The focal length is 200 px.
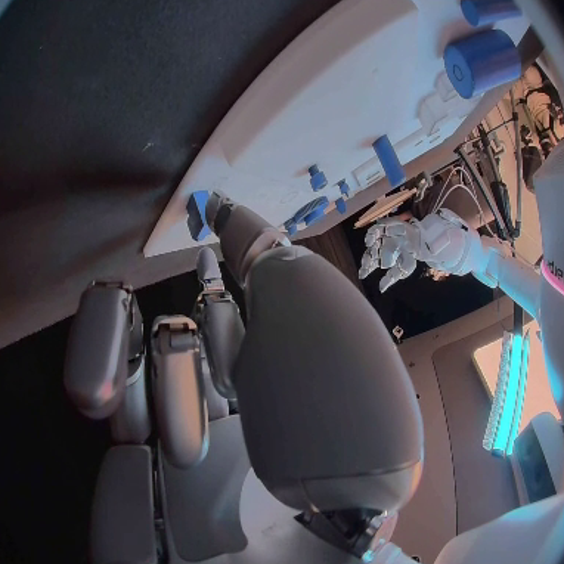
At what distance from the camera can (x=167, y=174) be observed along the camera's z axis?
0.097 m

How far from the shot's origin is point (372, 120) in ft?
0.380

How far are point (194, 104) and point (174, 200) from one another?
59 millimetres

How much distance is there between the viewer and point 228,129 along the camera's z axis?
0.286 ft

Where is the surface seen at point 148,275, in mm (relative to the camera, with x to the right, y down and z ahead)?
(-154, -8, 197)

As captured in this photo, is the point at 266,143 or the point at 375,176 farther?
the point at 375,176

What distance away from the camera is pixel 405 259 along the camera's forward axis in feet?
1.379

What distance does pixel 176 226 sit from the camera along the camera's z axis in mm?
143

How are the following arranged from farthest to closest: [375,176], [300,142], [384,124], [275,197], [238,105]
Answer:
[375,176] → [275,197] → [384,124] → [300,142] → [238,105]

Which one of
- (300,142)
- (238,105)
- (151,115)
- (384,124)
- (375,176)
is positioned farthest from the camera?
(375,176)

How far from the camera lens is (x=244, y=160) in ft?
0.313

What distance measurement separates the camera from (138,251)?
0.143 m

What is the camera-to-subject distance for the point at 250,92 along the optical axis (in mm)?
77

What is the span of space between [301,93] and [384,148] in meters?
0.113

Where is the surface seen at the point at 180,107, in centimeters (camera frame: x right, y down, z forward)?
(-4.2, -6.3, 6.7)

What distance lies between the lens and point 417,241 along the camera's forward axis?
0.404 meters

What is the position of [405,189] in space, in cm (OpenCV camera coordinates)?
(100.2, -59.8, 139.1)

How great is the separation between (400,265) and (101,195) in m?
0.510

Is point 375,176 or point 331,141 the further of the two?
point 375,176

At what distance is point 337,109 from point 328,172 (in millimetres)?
84

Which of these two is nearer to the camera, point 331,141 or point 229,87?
point 229,87

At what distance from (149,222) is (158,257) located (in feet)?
0.213

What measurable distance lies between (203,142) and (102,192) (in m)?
0.059
